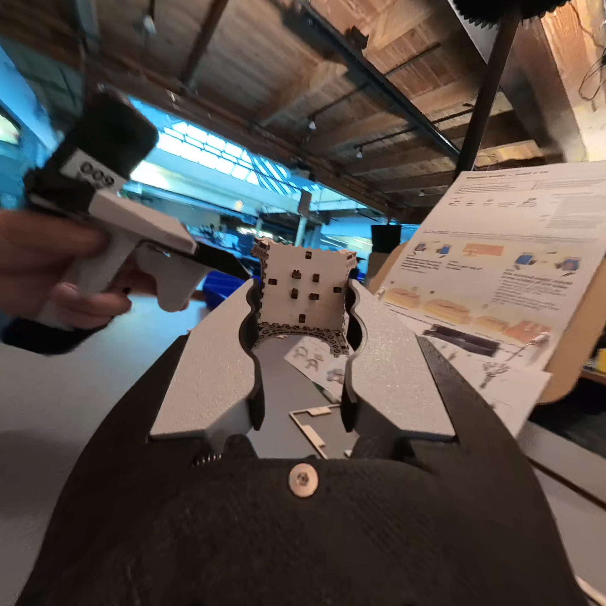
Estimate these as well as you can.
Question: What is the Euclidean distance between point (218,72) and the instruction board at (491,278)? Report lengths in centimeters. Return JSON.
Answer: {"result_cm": 521.4}

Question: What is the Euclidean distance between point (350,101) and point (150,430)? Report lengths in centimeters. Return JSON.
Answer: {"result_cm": 510.5}

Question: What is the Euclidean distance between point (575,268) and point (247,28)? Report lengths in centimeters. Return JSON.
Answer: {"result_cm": 435.7}

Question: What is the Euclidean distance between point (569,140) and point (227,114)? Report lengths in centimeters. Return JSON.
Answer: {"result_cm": 516.6}

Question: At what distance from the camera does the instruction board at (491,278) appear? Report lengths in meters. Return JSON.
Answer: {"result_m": 0.416}

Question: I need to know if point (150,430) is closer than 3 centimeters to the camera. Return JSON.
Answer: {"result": false}

